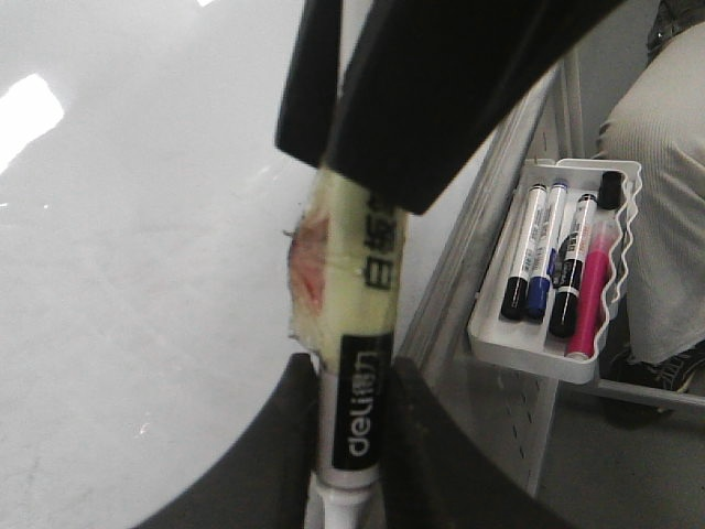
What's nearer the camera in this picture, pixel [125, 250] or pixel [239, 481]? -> pixel [239, 481]
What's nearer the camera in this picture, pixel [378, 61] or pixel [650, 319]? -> pixel [378, 61]
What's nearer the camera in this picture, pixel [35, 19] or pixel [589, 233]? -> pixel [35, 19]
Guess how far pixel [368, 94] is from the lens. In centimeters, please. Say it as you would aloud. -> eight centimetres
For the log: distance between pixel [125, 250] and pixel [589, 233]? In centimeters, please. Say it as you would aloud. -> thirty-seven centimetres
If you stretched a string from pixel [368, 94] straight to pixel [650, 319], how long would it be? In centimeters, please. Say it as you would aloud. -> ninety-four centimetres
